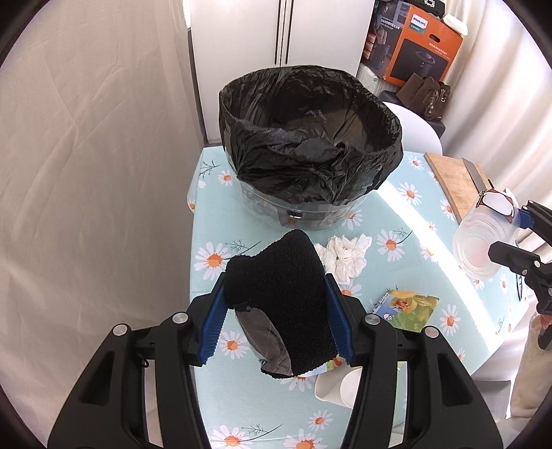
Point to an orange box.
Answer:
(424, 48)

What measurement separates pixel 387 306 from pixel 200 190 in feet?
1.220

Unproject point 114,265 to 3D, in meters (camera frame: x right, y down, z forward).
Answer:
(-0.345, 0.087, 0.353)

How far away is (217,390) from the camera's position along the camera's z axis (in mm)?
219

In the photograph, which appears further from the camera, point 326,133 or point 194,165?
point 194,165

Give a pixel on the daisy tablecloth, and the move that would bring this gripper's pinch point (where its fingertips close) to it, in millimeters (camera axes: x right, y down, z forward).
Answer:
(397,225), offset (237, -34, 236)

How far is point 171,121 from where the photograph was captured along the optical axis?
2.255 feet

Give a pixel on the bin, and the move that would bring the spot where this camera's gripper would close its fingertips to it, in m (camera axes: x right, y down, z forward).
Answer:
[311,152], offset (0.028, -0.091, 0.028)

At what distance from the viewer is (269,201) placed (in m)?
0.265

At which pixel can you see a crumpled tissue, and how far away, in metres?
(345, 256), 0.293 metres

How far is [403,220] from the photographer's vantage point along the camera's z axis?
0.372 meters

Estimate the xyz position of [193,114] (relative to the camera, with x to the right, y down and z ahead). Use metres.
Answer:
(-0.469, -0.627, 1.035)

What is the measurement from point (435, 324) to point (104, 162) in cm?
72.1

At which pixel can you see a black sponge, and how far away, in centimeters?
(279, 290), 10.1 centimeters

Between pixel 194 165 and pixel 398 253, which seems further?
pixel 194 165

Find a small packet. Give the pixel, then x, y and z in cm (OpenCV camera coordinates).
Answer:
(407, 306), at (19.1, 11.8, 24.9)

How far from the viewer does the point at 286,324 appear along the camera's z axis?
0.316 feet

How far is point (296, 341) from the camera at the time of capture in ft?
0.316

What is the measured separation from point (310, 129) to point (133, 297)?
1.828ft

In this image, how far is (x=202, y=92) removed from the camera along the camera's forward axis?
108.3 centimetres

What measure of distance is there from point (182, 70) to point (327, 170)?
102.7 cm

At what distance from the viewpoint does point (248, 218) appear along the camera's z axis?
1.156 ft

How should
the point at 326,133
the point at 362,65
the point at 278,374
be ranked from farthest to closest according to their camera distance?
the point at 362,65
the point at 326,133
the point at 278,374
